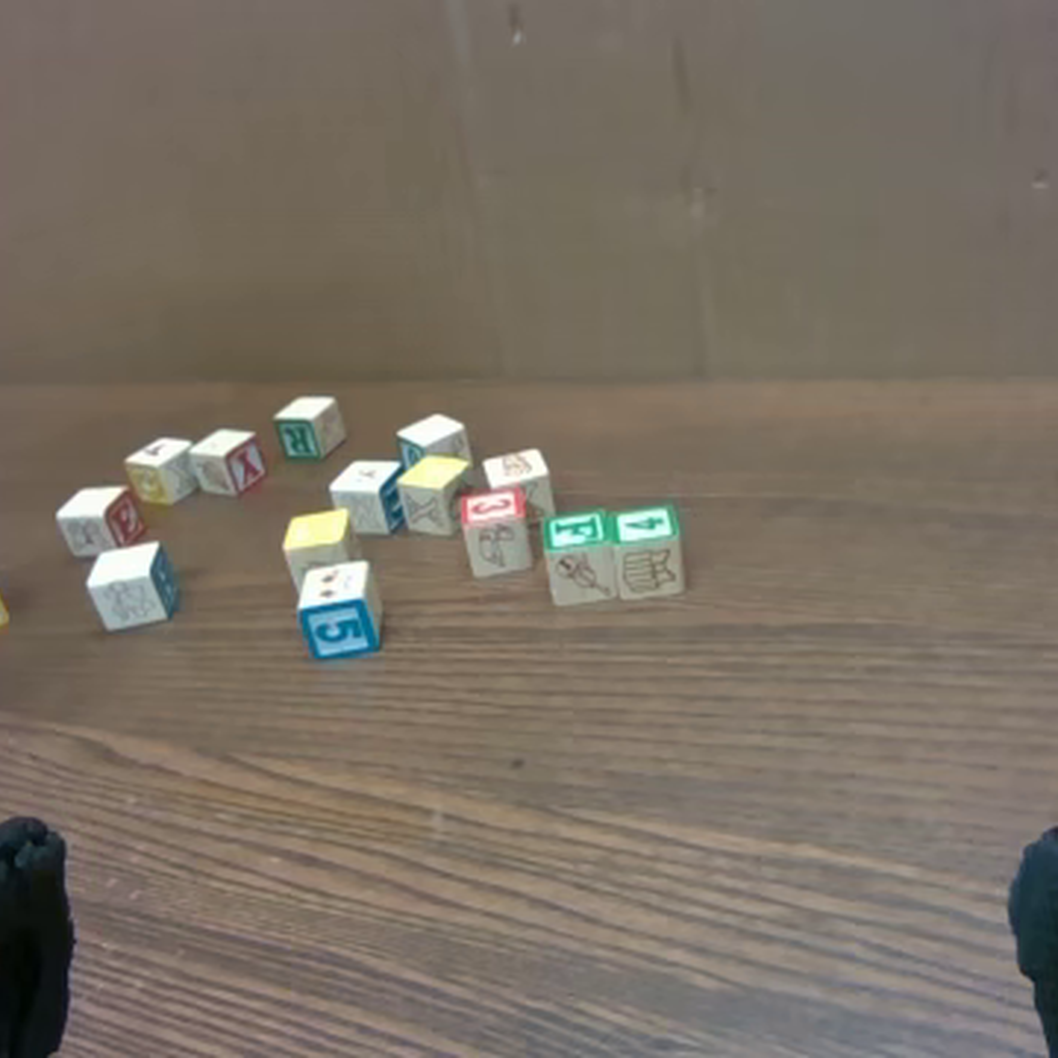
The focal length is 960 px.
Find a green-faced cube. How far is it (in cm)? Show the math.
Pixel: (577, 533)
Edge pixels: (575, 516), (585, 601)
Size in pixels = √((585 - 575)² + (601 - 516)²) = 86 px
Real size ≈ 3.9 cm
Distance = focal length × real size / size in pixels = 960 × 3.9 / 86 = 43.5 cm
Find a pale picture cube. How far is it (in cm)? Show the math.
Pixel: (133, 574)
Edge pixels: (123, 548), (143, 625)
Size in pixels = √((143 - 123)² + (625 - 548)²) = 80 px
Real size ≈ 3.9 cm
Distance = focal length × real size / size in pixels = 960 × 3.9 / 80 = 46.8 cm
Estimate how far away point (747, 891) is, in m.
0.29
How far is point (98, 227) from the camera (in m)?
0.76
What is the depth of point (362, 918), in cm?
30.6
